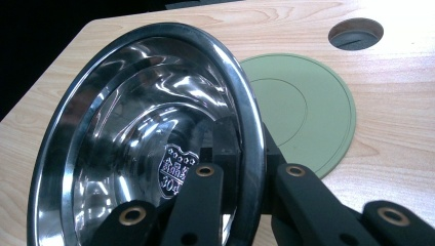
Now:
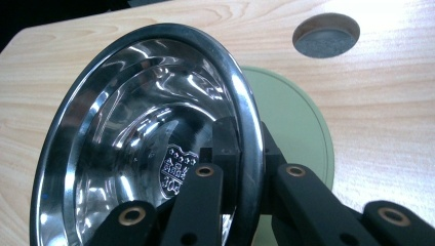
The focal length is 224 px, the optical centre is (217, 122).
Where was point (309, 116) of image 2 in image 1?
[338, 89]
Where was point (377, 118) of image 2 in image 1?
[391, 92]
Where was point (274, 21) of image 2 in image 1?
[314, 22]
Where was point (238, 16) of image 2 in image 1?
[284, 17]
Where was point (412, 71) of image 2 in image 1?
[422, 61]
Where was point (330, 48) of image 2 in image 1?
[358, 45]
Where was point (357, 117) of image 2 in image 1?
[376, 92]
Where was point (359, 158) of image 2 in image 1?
[375, 118]
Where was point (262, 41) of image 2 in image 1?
[303, 36]
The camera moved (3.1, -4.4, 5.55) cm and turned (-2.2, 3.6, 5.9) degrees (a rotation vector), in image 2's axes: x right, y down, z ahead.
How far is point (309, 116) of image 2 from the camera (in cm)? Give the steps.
In image 1: (338, 89)
Lens distortion: small
Corrected for the turn = (338, 89) rotated by (2.2, -3.6, -5.9) degrees = (317, 70)
Disparity in y = 70 - 116 = -46 px
Pixels from centre = 70 - 122 = -52 px
Depth = (focal length * move down - pixels from centre * move ahead) / disparity = (224 * (-4.4) - (-52) * 5.55) / (-46) = (-985.6 - (-288.6)) / (-46) = -697 / (-46) = 15.2 cm
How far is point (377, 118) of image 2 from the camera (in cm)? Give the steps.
In image 1: (391, 92)
Lens distortion: small
Corrected for the turn = (391, 92) rotated by (2.2, -3.6, -5.9) degrees = (366, 68)
Disparity in y = 68 - 118 = -50 px
Pixels from centre = 68 - 122 = -54 px
Depth = (focal length * move down - pixels from centre * move ahead) / disparity = (224 * (-4.4) - (-54) * 5.55) / (-50) = (-985.6 - (-299.7)) / (-50) = -685.9 / (-50) = 13.7 cm
